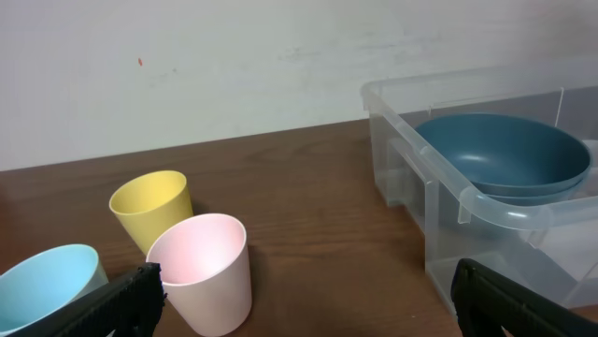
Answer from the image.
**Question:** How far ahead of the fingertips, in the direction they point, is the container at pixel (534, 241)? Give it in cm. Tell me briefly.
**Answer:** Looks like 7.6 cm.

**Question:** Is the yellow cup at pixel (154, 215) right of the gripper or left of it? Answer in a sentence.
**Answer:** I'm going with left.

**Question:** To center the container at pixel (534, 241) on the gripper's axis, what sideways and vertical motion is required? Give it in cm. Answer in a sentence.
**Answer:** To line the gripper up with the container at pixel (534, 241) in its own frame, it should move 14.5 cm right and 5.0 cm down.

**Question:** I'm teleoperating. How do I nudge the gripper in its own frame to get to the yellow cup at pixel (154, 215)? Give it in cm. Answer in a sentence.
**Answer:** Go 14.1 cm left, 9.7 cm down and 17.1 cm forward.

